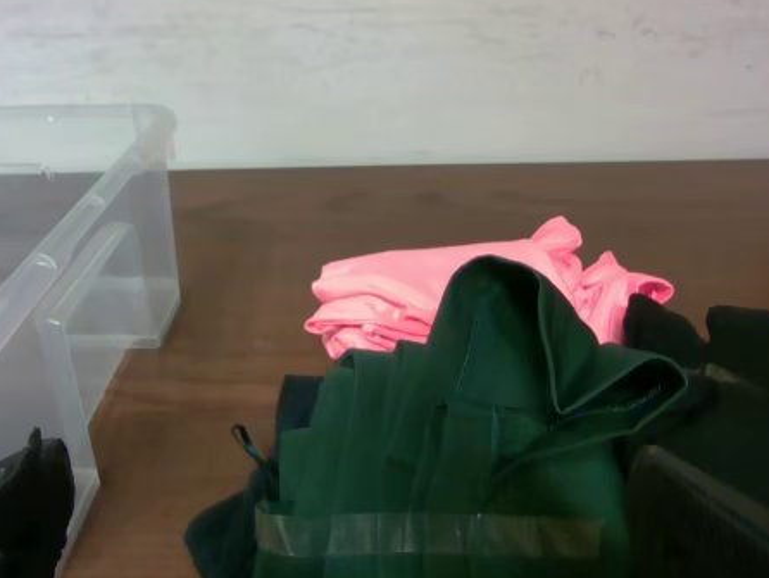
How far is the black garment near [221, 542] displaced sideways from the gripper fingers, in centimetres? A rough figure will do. left by 6 cm
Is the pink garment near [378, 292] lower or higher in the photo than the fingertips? higher
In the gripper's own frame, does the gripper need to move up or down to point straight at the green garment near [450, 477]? down
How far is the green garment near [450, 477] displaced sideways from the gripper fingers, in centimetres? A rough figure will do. right by 3 cm
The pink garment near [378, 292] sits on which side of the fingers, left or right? right
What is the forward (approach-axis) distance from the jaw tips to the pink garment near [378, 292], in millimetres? around 245 mm
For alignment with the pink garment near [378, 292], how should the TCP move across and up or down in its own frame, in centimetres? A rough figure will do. right by 2 cm; down by 8 cm
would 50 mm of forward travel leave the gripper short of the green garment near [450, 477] yes
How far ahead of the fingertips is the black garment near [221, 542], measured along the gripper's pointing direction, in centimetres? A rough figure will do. around 11 cm
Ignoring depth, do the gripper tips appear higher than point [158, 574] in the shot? yes
